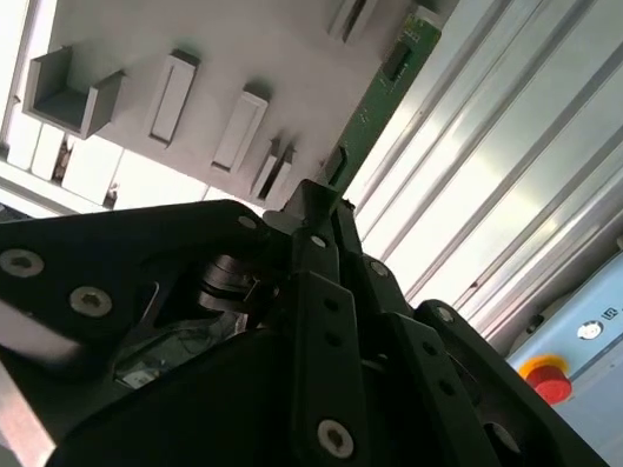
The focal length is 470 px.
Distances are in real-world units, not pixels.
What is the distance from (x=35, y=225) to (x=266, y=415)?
0.05 metres

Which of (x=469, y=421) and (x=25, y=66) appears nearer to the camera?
(x=469, y=421)

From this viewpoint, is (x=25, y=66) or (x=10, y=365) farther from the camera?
(x=25, y=66)

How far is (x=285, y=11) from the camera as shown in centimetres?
26.5

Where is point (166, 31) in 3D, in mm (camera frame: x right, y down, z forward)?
(-85, -119, 270)

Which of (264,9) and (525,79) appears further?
(525,79)

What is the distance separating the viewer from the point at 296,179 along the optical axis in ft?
1.04

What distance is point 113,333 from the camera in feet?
0.22

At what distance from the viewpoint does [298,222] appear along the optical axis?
0.14 meters

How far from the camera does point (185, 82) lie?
0.907 feet

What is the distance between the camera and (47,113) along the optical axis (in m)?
0.26

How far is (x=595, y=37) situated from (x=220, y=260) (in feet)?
0.93

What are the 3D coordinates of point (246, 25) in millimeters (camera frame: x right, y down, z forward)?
(-38, -120, 268)

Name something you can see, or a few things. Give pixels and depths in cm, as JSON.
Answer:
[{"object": "green ram", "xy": [373, 101], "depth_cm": 16.7}]

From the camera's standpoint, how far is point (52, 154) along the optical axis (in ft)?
1.04

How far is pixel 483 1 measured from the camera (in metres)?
0.27

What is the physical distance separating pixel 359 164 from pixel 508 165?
20.2cm

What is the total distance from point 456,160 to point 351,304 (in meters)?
0.25
